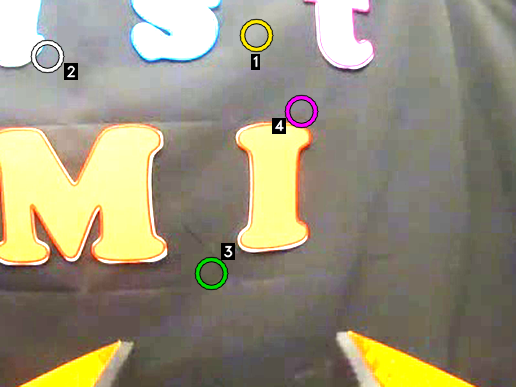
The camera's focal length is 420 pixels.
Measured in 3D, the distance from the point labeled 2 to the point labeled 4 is 23.3 inches.
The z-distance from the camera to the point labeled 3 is 36.0 inches.
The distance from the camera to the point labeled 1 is 35.1 inches.
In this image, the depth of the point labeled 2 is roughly 29.8 inches.
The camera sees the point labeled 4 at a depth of 37.2 inches.
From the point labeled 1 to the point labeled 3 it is 24.7 inches.
